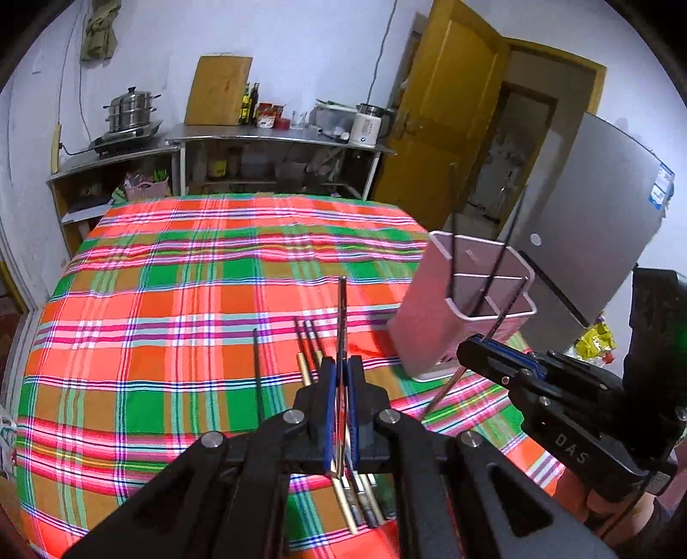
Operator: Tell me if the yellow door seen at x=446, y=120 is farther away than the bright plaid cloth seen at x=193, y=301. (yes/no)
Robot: Yes.
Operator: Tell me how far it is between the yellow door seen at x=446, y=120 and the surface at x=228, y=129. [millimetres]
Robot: Around 1317 mm.
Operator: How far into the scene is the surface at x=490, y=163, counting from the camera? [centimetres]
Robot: Around 284.9 cm.
